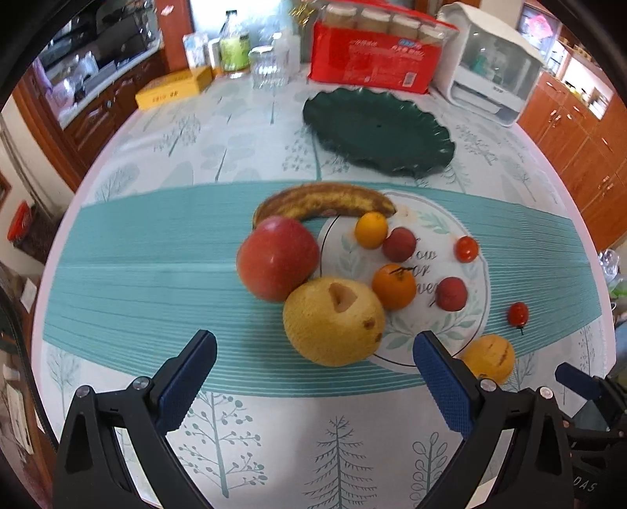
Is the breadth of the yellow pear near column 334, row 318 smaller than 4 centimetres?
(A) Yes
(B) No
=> B
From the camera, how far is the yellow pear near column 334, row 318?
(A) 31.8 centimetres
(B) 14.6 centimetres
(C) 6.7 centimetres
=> B
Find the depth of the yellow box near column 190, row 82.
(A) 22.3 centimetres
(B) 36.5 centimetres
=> B
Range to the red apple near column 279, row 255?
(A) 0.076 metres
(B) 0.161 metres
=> B
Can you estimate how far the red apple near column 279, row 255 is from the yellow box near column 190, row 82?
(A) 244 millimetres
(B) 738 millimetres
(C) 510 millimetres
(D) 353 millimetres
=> C
